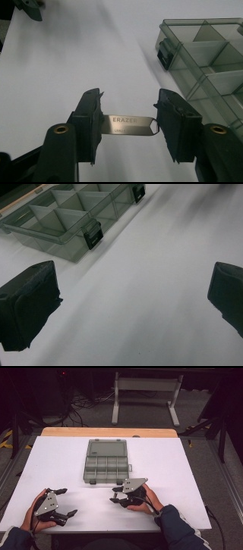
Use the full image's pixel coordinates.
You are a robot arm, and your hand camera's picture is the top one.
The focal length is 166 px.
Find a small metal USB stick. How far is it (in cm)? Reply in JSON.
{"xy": [129, 125], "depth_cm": 8.8}
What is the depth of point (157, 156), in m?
0.14
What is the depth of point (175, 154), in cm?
7.7
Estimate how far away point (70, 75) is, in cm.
19.1
